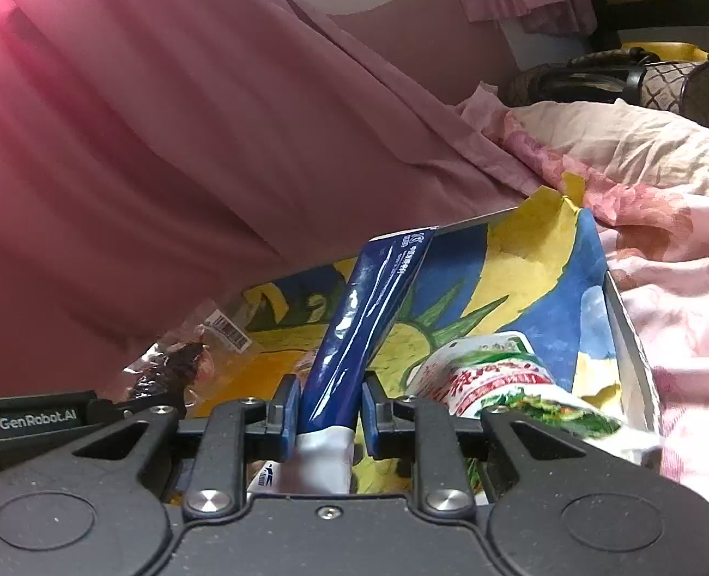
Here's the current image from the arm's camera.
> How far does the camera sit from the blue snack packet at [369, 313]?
I'd say 15.5 cm.
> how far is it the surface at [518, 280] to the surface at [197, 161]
approx 40.5 cm
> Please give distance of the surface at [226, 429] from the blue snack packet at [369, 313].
8.4 cm
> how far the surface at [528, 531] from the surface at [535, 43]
About 80.6 cm.
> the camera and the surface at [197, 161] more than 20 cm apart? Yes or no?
yes
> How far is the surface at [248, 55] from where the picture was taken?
About 47.2 cm.
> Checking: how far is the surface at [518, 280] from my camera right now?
Roughly 30.3 cm.
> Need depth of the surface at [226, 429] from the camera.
That's 8.1 cm.
